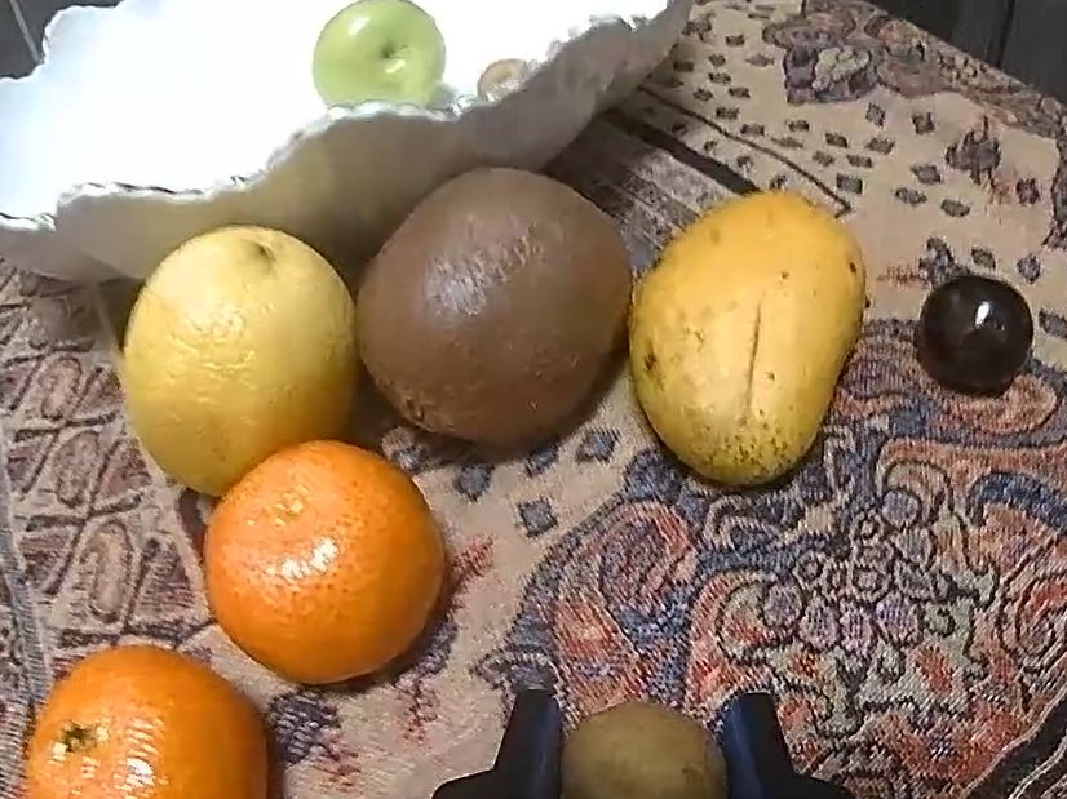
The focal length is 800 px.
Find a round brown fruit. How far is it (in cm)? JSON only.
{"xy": [496, 298], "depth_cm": 15.2}
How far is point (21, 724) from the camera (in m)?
0.138
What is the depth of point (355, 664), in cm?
13.4
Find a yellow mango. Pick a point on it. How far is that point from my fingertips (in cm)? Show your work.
Where the fingertips would meet: at (640, 721), depth ≈ 13.1 cm
Yellow mango: at (748, 315), depth ≈ 15.7 cm
Forward = object depth − fingertip depth = 15.7 − 13.1 = 2.6 cm
Right of the fingertips ≈ 2.2 cm
Down from the fingertips ≈ -7.5 cm
Distance = √(forward² + right² + down²) = √(2.6² + 2.2² + (-7.5)²) = 8.2 cm
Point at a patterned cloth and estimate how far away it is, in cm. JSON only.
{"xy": [991, 607], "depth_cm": 15.2}
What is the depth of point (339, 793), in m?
0.134
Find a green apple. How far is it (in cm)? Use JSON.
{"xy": [381, 48], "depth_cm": 21.9}
